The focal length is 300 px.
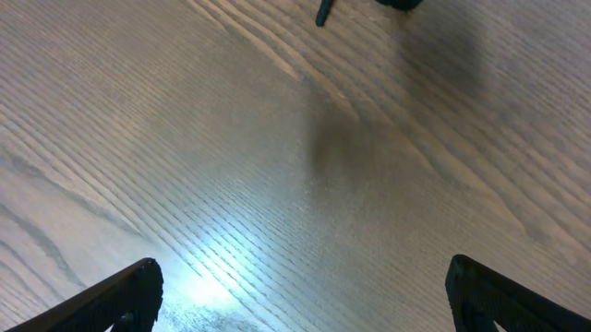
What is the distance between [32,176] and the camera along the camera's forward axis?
0.836 ft

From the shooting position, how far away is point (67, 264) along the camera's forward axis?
25.0 centimetres

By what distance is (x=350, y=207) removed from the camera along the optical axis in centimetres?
24.4

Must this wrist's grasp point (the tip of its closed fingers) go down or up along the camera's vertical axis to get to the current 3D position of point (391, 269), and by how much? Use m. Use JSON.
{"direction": "down", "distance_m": 0.049}

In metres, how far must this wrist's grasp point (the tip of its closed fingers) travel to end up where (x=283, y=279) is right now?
0.160

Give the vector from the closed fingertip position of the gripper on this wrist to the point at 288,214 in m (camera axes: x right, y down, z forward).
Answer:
(-0.007, 0.005, 0.151)

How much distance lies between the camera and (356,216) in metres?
0.244

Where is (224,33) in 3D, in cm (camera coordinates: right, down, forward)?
(-6.2, -11.4, 25.5)

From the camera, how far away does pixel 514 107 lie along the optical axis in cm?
24.4

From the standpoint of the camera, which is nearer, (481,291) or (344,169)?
(481,291)

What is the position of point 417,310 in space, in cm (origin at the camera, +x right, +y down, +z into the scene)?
(9.6, 11.5, 23.9)

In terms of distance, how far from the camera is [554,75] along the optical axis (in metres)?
0.244

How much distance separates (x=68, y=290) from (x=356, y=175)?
0.849 ft

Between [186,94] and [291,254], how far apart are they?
16.0 cm

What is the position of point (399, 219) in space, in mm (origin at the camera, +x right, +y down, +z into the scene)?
(82, 43, 243)

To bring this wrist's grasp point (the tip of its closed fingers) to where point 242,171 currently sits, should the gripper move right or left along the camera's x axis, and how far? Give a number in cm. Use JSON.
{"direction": "left", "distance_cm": 4.5}

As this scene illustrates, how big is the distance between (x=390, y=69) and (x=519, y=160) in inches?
5.07

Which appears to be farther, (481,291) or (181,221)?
(181,221)

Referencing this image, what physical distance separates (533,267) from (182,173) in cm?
29.5

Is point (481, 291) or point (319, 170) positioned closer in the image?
point (481, 291)

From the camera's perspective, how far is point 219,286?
0.245m

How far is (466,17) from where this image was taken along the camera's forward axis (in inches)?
9.81

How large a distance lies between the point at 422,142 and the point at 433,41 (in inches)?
3.36

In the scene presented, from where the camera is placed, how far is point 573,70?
24.4cm

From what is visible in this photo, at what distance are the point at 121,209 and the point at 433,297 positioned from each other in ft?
0.874
